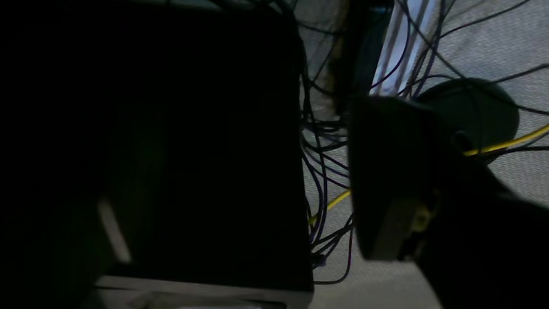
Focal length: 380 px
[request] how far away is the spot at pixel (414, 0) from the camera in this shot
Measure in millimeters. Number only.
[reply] 581
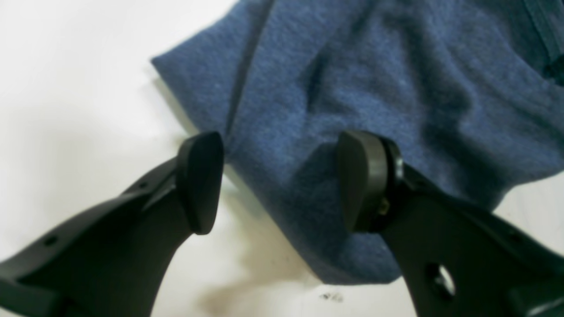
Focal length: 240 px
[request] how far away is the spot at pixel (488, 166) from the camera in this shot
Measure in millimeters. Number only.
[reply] 134
